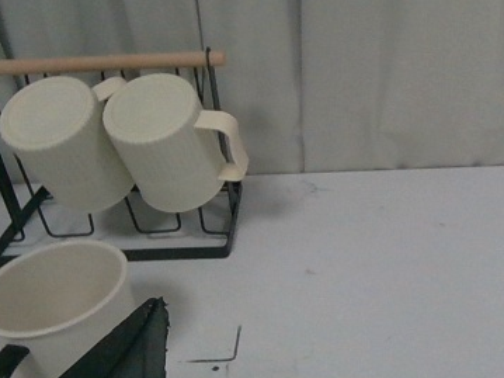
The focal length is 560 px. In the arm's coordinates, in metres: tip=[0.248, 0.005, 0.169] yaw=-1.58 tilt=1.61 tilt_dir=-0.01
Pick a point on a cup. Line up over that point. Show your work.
Cup: pixel (52, 301)
Spot straight below the gripper: below the image
Offset right in the image ≈ -0.218 m
Offset up in the image ≈ 0.241 m
Image right, in the arm's axes = (cos(yaw), sin(yaw)) = (cos(-1.58), sin(-1.58)) = (-0.009, -1.000)
Image up, in the arm's axes = (-sin(yaw), cos(yaw)) = (1.000, -0.009)
Move = offset right × image right + offset up × image up = -0.218 × (-0.009, -1.000) + 0.241 × (1.000, -0.009) = (0.243, 0.216) m
Goal = tip + move = (0.248, 0.005) + (0.243, 0.216) = (0.491, 0.221) m
Length of the move = √(0.243² + 0.216²) = 0.325 m
Already lined up (within 0.02 m)? 0.325 ≥ 0.02, so no
